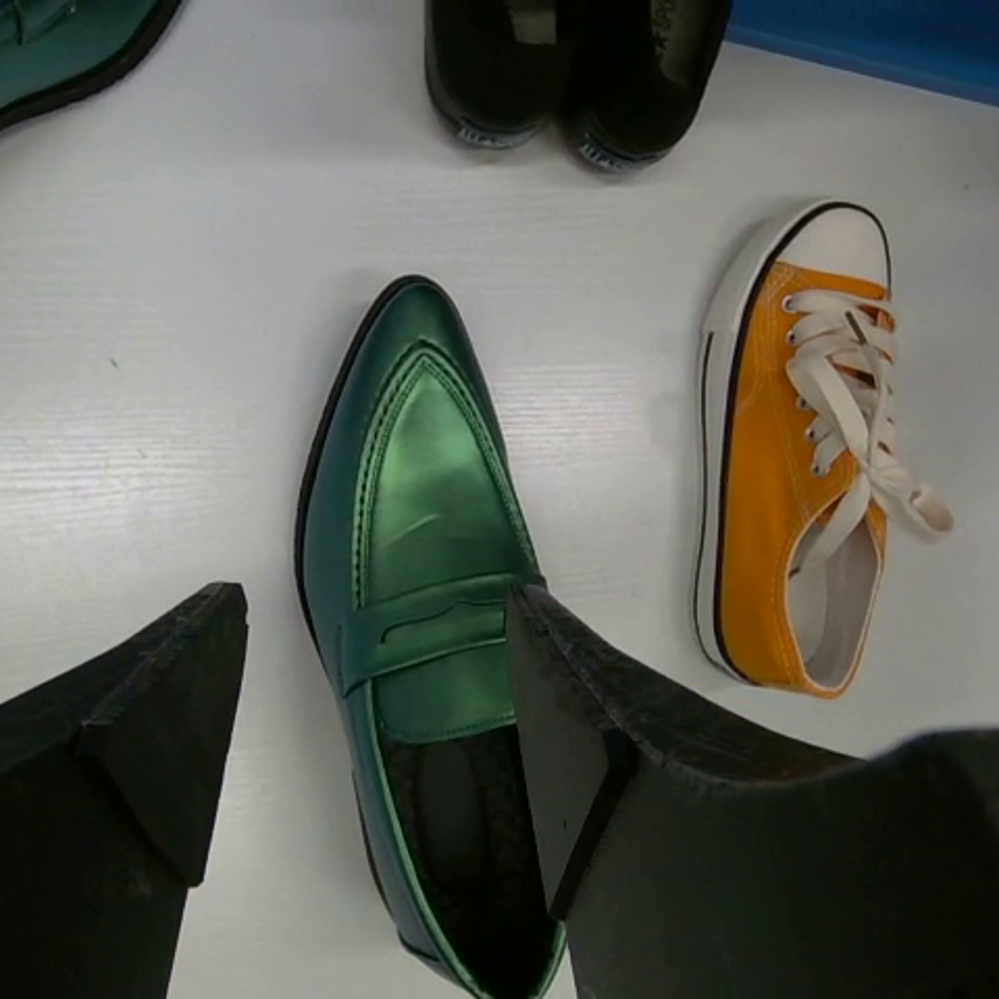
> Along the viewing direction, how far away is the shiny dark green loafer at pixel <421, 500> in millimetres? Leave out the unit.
344
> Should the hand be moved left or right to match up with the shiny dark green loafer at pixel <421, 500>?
right
